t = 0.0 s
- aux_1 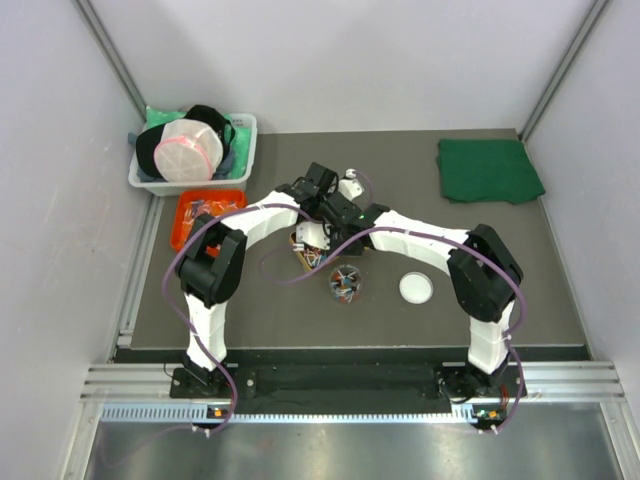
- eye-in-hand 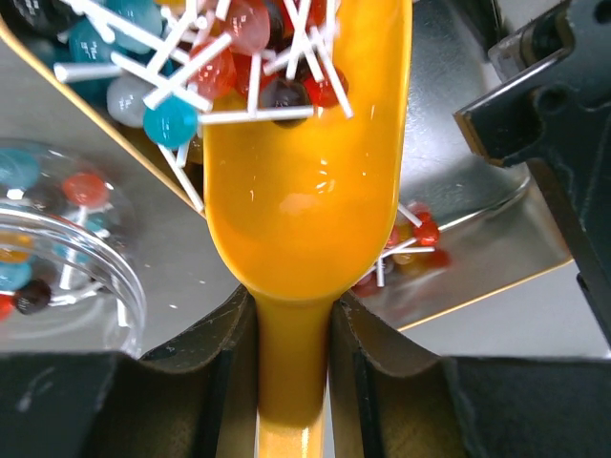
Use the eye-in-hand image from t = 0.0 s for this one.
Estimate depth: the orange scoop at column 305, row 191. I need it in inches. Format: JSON {"answer_in": 5.1}
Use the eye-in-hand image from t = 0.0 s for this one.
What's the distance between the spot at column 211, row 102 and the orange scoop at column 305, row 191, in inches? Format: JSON {"answer_in": 1.6}
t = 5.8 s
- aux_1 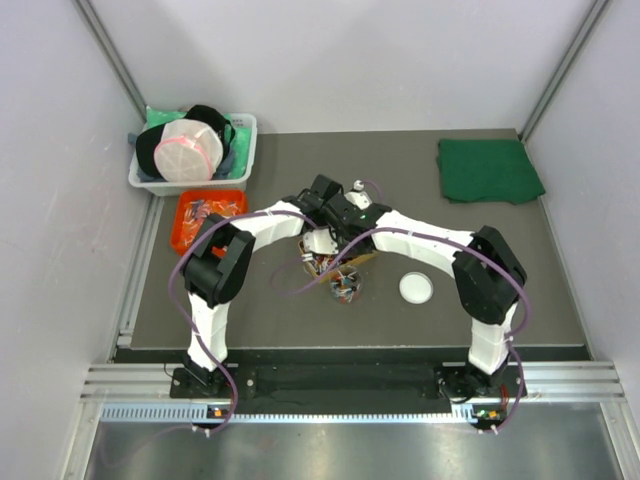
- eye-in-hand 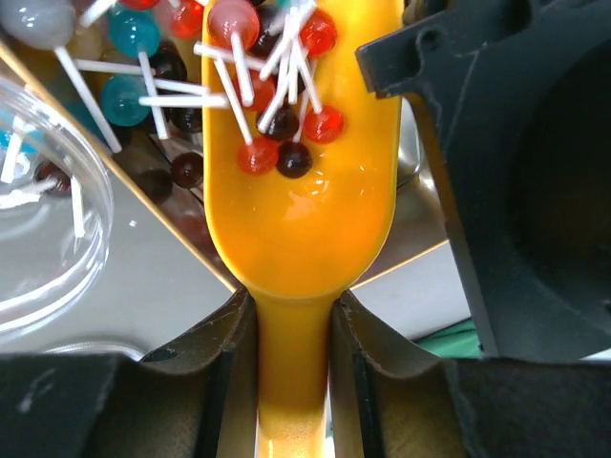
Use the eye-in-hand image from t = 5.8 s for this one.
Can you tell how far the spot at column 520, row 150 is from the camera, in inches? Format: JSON {"answer_in": 2.9}
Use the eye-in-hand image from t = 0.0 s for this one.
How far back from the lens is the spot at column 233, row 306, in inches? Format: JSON {"answer_in": 4.2}
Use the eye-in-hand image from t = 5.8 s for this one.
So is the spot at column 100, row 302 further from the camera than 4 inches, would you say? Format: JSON {"answer": true}
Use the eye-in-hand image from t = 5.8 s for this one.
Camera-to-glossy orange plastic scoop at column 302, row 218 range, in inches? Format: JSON {"answer_in": 5.2}
